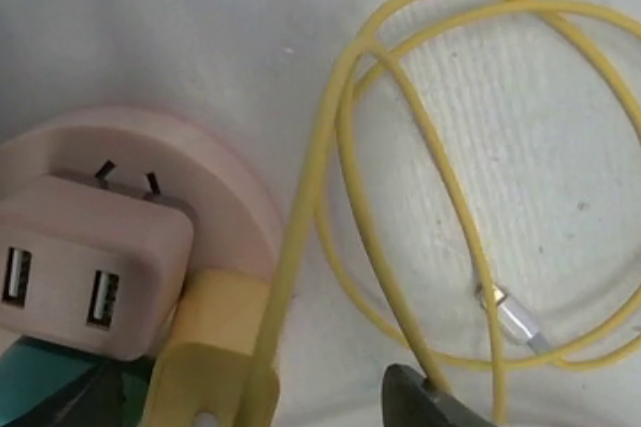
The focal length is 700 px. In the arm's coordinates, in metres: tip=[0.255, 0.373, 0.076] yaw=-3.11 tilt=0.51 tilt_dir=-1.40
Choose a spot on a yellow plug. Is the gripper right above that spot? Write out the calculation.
Yellow plug: at (204, 357)
Spot straight below the gripper: (250, 376)
Error right in the image ≈ -0.009 m
Error up in the image ≈ 0.006 m
Image right, in the arm's axes = (cos(yaw), sin(yaw)) = (cos(-3.11), sin(-3.11)) = (-1.000, -0.032)
Image up, in the arm's axes = (-sin(yaw), cos(yaw)) = (0.032, -1.000)
Move = error right × image right + error up × image up = -0.009 × (-1.000, -0.032) + 0.006 × (0.032, -1.000) = (0.009, -0.006) m
New position = tip + move = (0.255, 0.373) + (0.009, -0.006) = (0.264, 0.367) m
Distance to move = √(0.009² + (-0.006)²) = 0.011 m
Lined up (within 0.02 m)? 0.011 < 0.02, so yes
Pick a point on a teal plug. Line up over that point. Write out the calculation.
Teal plug: at (32, 371)
Spot straight below the gripper: (250, 376)
Error right in the image ≈ -0.051 m
Error up in the image ≈ -0.004 m
Image right, in the arm's axes = (cos(yaw), sin(yaw)) = (cos(-3.11), sin(-3.11)) = (-1.000, -0.032)
Image up, in the arm's axes = (-sin(yaw), cos(yaw)) = (0.032, -1.000)
Move = error right × image right + error up × image up = -0.051 × (-1.000, -0.032) + (-0.004) × (0.032, -1.000) = (0.051, 0.006) m
New position = tip + move = (0.255, 0.373) + (0.051, 0.006) = (0.306, 0.379) m
Distance to move = √(0.051² + 0.006²) = 0.051 m
Lined up before moving (within 0.02 m)? 0.051 ≥ 0.02, so no
